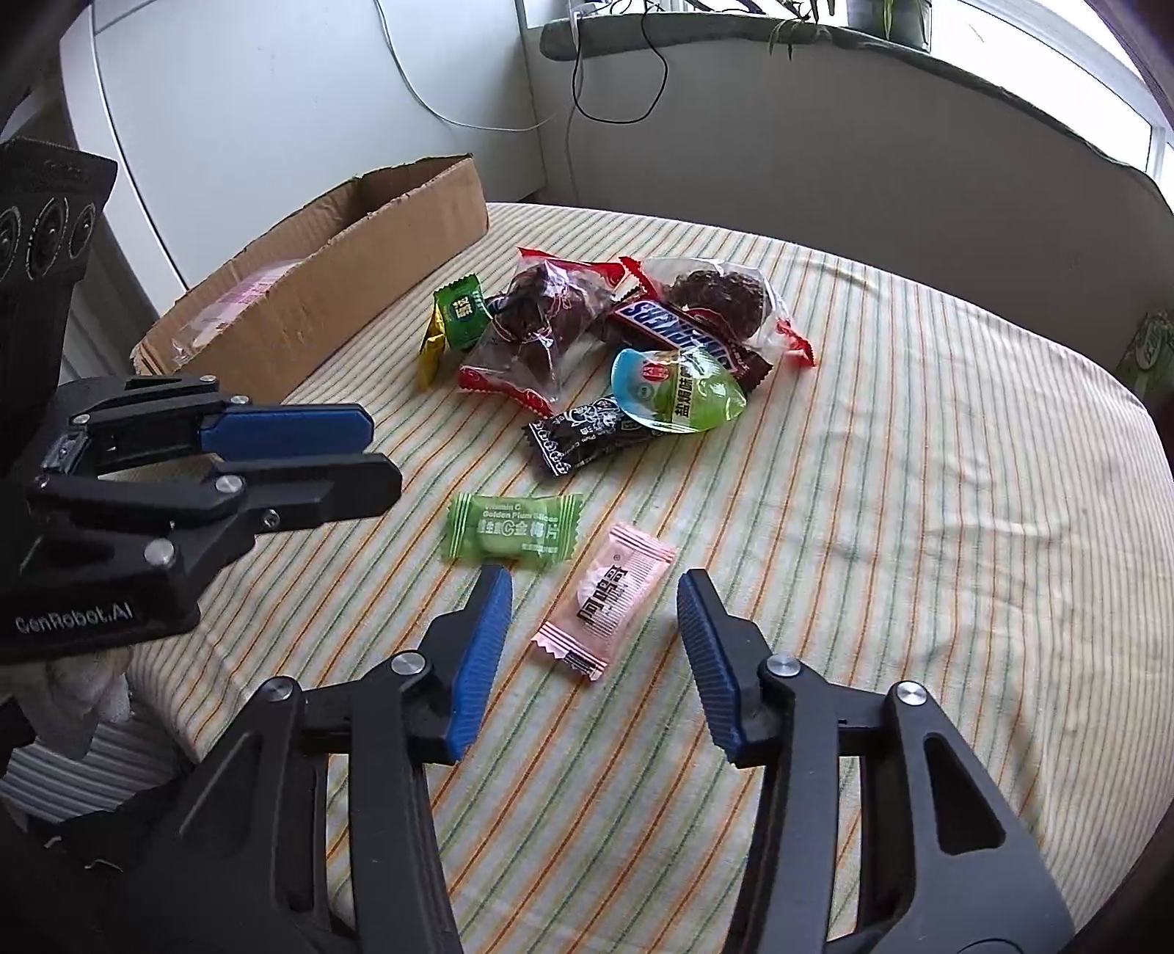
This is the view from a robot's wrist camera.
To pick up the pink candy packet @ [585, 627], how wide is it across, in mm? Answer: I'd put it at 20 millimetres.
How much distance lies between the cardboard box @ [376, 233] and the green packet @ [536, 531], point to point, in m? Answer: Best guess: 0.200 metres.
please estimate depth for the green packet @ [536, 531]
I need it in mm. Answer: It's roughly 146 millimetres from the lens.
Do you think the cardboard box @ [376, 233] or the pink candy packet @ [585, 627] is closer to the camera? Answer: The pink candy packet is nearer the lens.
